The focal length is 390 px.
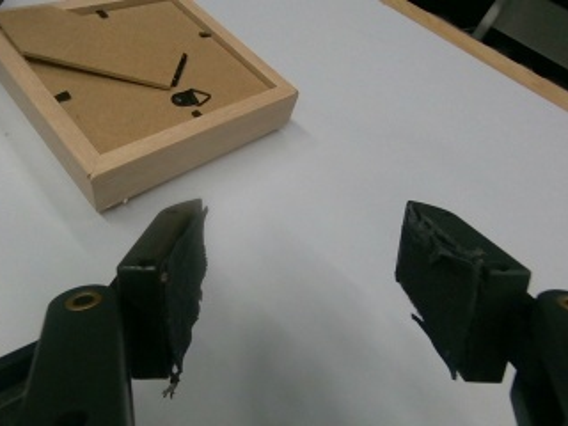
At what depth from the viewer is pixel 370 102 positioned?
278mm

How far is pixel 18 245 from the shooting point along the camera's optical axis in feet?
0.495

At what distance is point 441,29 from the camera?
0.438 m

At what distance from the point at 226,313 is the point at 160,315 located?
0.306 feet

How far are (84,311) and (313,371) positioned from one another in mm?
113

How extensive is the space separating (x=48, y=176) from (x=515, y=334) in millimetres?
186

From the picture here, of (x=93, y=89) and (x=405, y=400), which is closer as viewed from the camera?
(x=405, y=400)

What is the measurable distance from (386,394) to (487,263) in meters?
0.106

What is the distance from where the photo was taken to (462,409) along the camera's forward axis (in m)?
0.162

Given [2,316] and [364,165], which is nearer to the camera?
[2,316]

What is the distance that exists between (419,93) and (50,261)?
275 millimetres

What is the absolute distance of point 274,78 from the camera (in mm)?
213

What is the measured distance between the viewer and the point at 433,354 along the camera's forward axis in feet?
0.568

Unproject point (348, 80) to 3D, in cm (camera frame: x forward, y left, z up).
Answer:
(28.8, -4.8, 9.8)

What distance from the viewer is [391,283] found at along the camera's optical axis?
7.47 inches

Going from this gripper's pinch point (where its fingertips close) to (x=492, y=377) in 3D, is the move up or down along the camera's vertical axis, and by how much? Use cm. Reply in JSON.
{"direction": "down", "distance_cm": 2.5}

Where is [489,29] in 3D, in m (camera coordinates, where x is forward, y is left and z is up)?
(1.477, -0.766, 0.689)

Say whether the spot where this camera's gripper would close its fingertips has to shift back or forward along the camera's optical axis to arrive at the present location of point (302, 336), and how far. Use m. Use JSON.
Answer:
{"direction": "forward", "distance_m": 0.049}

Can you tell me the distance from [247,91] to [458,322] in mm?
165

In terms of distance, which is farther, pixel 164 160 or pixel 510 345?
pixel 164 160

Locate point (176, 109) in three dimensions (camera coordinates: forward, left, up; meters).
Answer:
(0.184, 0.052, 0.050)

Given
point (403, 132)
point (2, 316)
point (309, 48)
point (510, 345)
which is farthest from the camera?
point (309, 48)

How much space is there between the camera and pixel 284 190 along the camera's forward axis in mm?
207

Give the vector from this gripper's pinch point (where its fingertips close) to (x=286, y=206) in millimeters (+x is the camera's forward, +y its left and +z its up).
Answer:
(88, 2, 10)

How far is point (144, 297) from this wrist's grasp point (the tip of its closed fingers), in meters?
0.054

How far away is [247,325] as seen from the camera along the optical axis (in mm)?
158

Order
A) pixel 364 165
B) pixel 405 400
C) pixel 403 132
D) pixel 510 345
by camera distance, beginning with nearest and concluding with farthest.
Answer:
pixel 510 345
pixel 405 400
pixel 364 165
pixel 403 132
